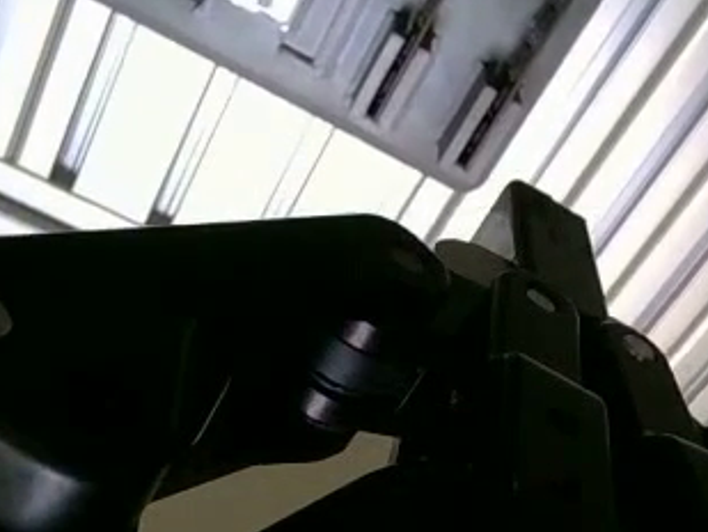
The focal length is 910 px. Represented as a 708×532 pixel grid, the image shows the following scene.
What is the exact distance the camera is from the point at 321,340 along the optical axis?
10.8 cm

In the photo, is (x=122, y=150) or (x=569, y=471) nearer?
(x=569, y=471)

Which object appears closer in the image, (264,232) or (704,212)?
(264,232)

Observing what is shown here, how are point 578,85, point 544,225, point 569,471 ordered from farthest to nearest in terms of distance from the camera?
point 578,85 > point 544,225 > point 569,471

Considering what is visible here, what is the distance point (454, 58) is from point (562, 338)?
226mm

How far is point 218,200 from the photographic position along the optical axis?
37.1 cm

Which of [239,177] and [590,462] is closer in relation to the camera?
[590,462]

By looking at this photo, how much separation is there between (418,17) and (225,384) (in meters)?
0.237

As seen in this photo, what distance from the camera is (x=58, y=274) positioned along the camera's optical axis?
3.54 inches

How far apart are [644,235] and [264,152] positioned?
15.4cm

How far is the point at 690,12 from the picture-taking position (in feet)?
1.017

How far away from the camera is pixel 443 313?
0.114 metres

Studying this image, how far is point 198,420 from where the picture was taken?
9.8 centimetres

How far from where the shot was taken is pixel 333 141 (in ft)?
1.153

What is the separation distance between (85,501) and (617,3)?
287 mm

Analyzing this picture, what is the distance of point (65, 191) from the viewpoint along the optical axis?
1.240 ft

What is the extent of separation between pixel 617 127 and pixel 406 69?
0.086 meters

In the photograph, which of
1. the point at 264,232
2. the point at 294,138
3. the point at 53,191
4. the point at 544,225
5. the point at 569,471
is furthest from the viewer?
the point at 53,191

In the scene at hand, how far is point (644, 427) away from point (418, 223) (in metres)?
0.265

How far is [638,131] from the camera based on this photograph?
0.334m

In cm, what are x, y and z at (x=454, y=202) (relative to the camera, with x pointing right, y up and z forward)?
(4.0, 2.5, 35.9)

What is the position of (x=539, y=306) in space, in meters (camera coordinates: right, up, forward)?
(0.024, -0.005, 0.116)

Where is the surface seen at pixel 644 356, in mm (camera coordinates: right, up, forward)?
(39, -12, 117)
